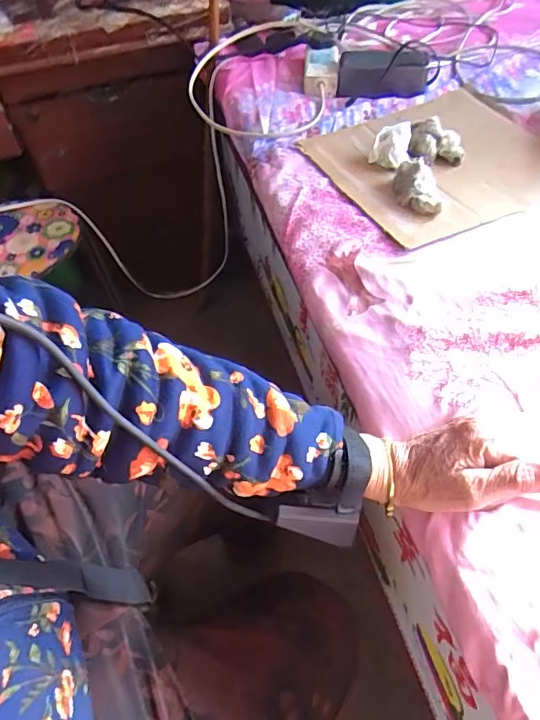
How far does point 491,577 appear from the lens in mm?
337

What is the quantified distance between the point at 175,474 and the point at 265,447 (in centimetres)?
6.1

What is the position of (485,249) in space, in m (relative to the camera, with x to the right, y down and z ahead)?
(0.232, -0.119, 0.521)

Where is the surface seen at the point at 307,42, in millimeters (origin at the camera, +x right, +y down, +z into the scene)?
(63, -535, 816)

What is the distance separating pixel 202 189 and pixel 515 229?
0.711 meters

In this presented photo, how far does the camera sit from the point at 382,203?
582 millimetres

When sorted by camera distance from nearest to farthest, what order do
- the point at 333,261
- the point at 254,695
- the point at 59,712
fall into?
the point at 59,712, the point at 254,695, the point at 333,261

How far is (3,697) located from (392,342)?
1.267 ft

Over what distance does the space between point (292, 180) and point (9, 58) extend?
1.708ft

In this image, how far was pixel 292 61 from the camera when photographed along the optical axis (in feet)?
2.704

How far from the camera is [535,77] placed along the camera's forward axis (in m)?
0.772

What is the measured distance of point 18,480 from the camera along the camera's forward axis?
1.526 feet

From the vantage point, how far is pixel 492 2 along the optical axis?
0.932 meters

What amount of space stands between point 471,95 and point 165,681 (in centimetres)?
85.6

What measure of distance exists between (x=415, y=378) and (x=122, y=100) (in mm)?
802

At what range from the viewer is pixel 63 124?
0.925m

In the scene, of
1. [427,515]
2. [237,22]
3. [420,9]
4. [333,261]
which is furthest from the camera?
[420,9]

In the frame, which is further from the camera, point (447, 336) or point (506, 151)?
point (506, 151)

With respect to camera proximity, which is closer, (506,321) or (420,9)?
(506,321)

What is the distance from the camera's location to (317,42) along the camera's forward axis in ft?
2.647

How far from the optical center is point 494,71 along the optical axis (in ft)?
2.607

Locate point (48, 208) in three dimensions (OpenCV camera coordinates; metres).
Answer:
(-0.451, -0.309, 0.988)

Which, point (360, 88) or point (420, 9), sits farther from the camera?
point (420, 9)
